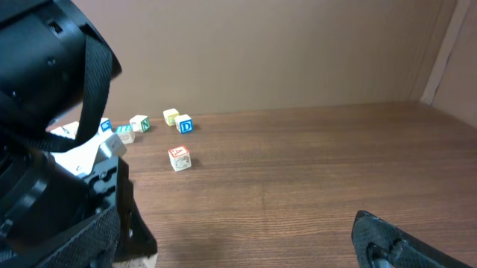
The straight-line distance between the gripper tips and the pale cube located at (179, 155) is 33.9 centimetres.
